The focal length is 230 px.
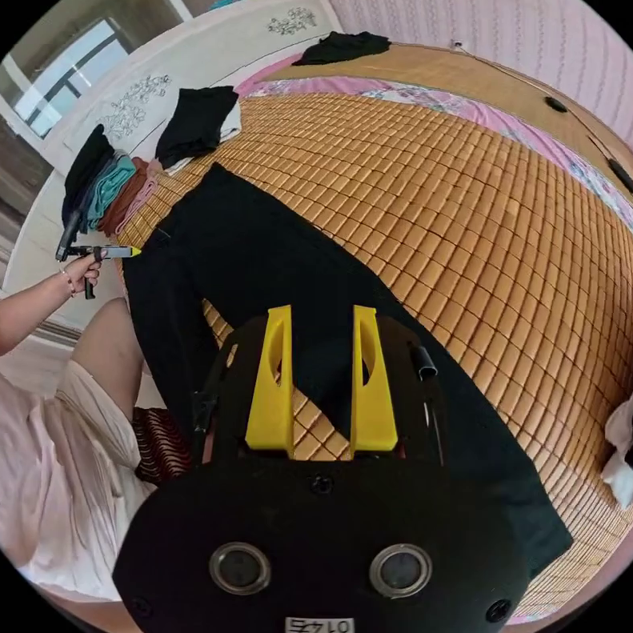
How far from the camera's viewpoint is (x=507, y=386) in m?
0.208

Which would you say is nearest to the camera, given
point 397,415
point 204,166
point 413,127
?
point 397,415

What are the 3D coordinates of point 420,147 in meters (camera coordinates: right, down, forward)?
(0.209, -0.340, 0.349)

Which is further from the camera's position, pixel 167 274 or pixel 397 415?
pixel 167 274

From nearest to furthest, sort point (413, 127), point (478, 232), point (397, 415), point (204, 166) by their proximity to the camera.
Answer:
point (397, 415) < point (478, 232) < point (413, 127) < point (204, 166)

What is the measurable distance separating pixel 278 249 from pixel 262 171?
244 mm

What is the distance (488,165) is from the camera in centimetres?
29.7

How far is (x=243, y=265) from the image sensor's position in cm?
35.1

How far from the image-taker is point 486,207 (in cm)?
27.8

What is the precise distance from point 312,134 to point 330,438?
614mm

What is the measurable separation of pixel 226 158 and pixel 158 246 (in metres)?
0.301

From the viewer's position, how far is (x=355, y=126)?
416mm

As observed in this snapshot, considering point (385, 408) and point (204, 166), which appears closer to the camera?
point (385, 408)

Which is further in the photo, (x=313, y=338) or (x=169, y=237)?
(x=169, y=237)

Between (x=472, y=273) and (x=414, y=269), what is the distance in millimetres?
84

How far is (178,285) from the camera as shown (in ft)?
1.239

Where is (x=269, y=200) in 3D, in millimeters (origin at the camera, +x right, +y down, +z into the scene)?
(-91, -219, 391)

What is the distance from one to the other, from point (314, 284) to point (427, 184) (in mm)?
266

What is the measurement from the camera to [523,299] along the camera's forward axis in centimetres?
22.8

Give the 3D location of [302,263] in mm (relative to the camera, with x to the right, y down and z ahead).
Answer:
(-21, -77, 323)

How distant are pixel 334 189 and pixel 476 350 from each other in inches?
13.43

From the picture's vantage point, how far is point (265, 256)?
345 mm

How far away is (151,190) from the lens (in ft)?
1.900
